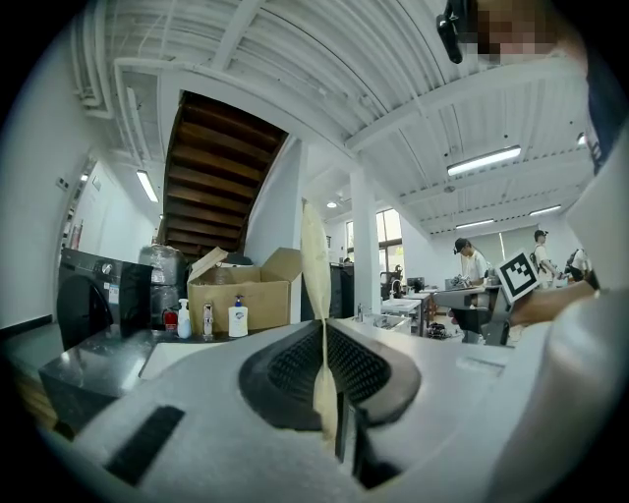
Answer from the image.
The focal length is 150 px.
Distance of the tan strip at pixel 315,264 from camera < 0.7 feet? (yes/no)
yes
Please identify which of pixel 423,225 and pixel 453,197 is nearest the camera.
pixel 453,197
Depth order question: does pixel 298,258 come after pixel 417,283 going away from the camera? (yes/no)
no
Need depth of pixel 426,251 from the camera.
16.5 feet
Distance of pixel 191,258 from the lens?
6.6 feet
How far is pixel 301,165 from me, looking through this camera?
4.6 feet
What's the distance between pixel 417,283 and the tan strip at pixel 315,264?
20.4 feet
